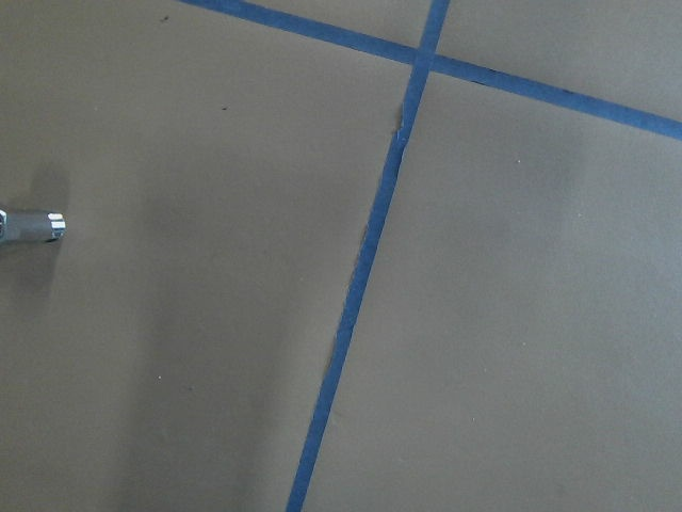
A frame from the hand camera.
How much distance separates the camera from pixel (308,201) (millimetres)? Leave out the unit.
=> 306
Pixel (308,201) from pixel (344,48), distance (millimetres)? Leave out the unit.
=> 95
Distance from camera to pixel (117,329): does it exceed 500 millimetres? Write 1 for yes and 0 for no.
=> 0
Depth of pixel (344,48) from the viewer (millimetres)? Leave out the unit.
=> 300
Say the depth of pixel (384,360). Give it in millimetres. Leave out the unit.
=> 312
Are the camera and pixel (41,369) less than 710 millimetres apart? Write 1 for yes and 0 for no.
=> 1
